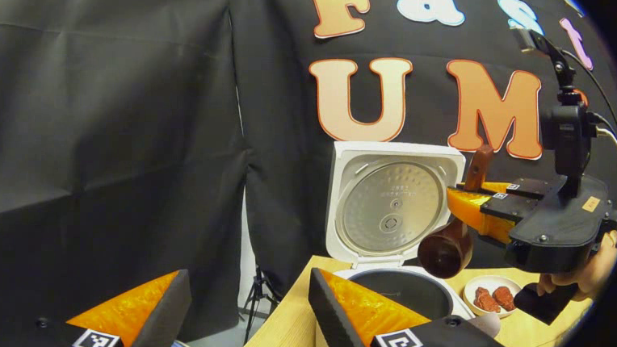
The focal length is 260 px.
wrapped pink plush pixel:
no wrapped pink plush in this image
tripod pixel:
[260, 288]
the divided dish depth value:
not found
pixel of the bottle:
bottle not found
the spot at [258, 92] camera range:
90.4 centimeters
